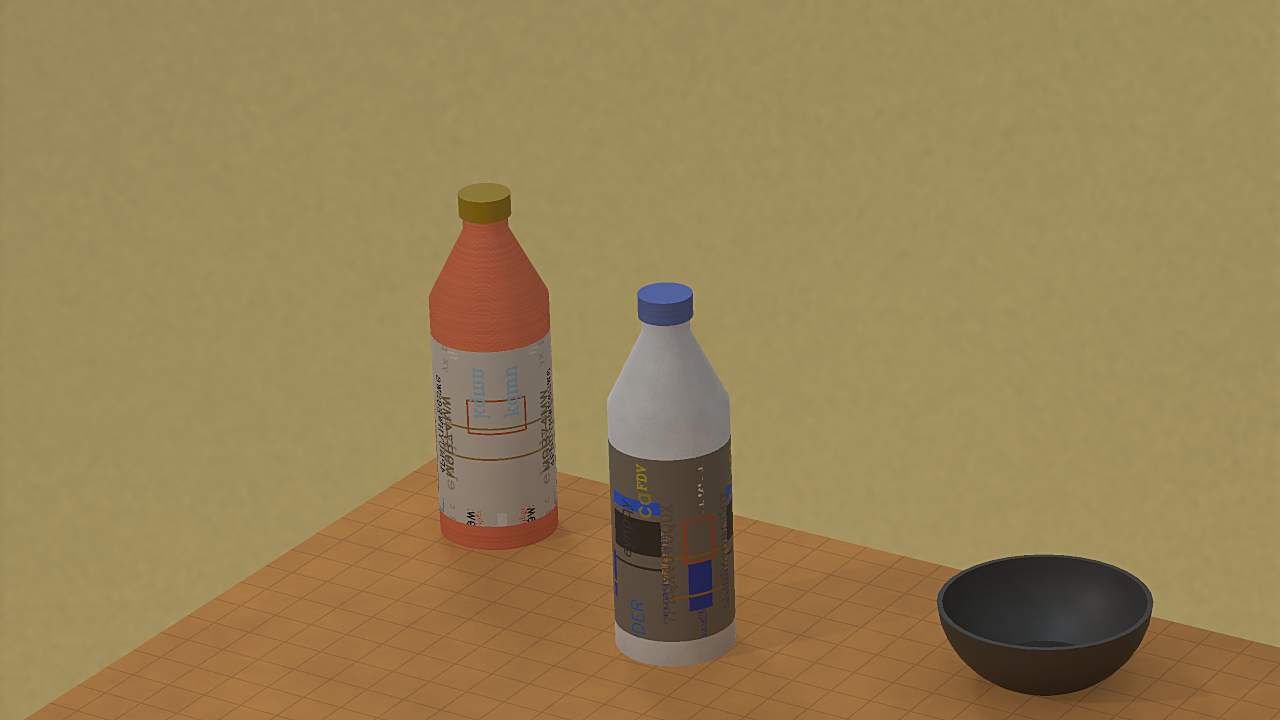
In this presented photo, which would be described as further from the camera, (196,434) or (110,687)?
(196,434)

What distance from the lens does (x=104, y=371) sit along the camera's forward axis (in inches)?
211.99

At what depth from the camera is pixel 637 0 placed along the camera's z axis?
21.078ft

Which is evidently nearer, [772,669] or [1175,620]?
[772,669]

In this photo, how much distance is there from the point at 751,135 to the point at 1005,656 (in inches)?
130.24

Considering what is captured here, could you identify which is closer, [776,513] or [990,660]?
[990,660]

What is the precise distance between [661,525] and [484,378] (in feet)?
0.61

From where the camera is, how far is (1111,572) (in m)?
2.77

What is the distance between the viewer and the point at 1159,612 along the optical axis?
188.16 inches

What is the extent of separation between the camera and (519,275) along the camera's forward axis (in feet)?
9.42

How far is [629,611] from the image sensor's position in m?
2.77

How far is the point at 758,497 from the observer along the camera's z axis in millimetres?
5043

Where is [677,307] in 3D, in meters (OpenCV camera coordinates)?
(0.020, -0.028, 2.712)

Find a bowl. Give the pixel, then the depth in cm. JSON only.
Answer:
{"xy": [1045, 621], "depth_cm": 278.5}

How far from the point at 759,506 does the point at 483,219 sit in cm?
218.7

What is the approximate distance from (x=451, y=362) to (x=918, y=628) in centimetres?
30.9

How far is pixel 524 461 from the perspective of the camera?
290.1 centimetres

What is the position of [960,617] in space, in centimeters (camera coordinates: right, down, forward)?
(17.5, 14.1, 276.4)
